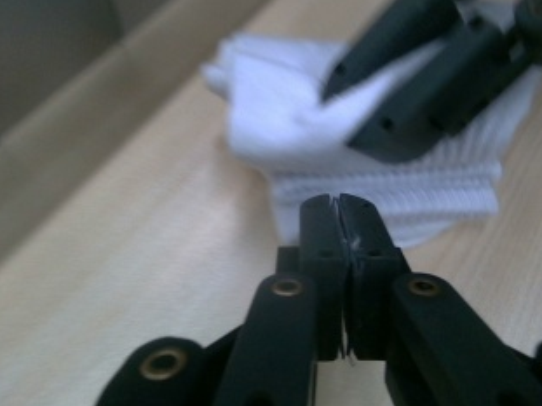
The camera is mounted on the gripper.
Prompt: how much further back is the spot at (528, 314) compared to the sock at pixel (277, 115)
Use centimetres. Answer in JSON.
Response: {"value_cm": 3.2}

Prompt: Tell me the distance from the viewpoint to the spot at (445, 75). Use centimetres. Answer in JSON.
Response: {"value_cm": 7.3}

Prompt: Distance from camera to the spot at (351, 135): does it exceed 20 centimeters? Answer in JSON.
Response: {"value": false}

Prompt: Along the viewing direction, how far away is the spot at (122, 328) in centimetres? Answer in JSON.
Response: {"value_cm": 11.0}

